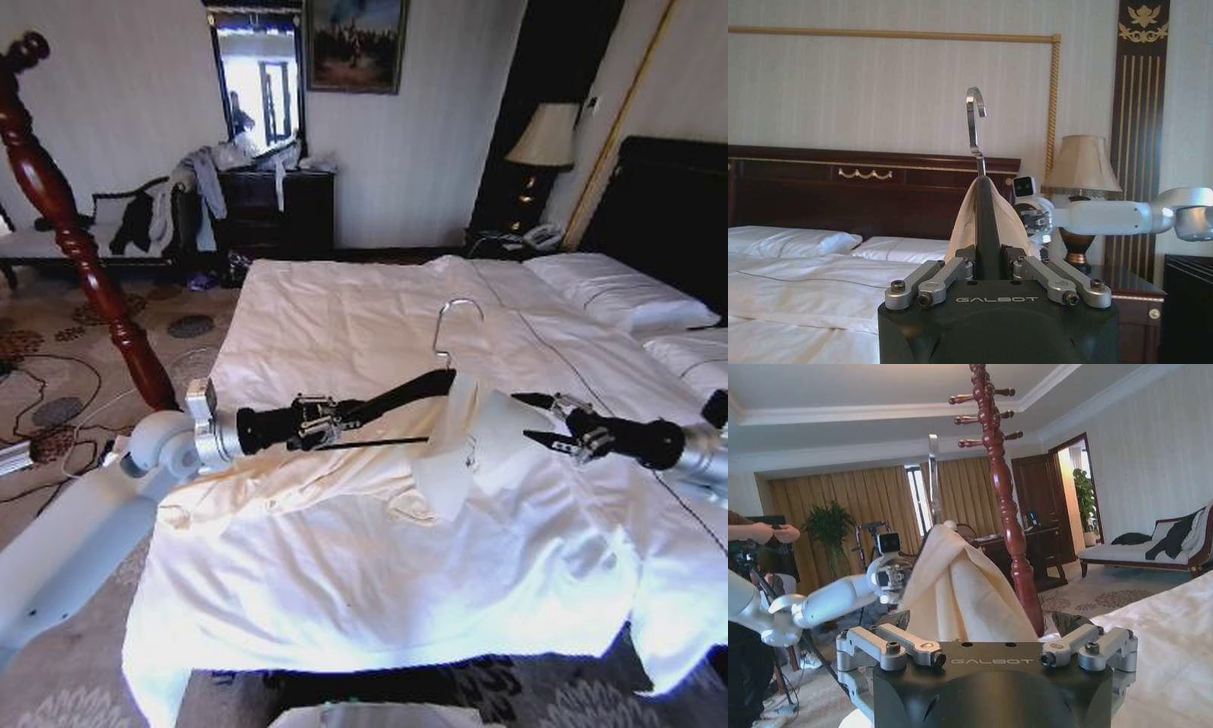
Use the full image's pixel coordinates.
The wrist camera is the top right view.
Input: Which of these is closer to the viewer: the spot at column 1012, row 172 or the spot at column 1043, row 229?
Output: the spot at column 1043, row 229
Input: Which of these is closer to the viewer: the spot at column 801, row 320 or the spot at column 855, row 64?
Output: the spot at column 801, row 320
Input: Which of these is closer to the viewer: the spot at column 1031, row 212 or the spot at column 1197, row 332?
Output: the spot at column 1031, row 212
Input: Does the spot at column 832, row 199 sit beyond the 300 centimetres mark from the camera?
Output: no
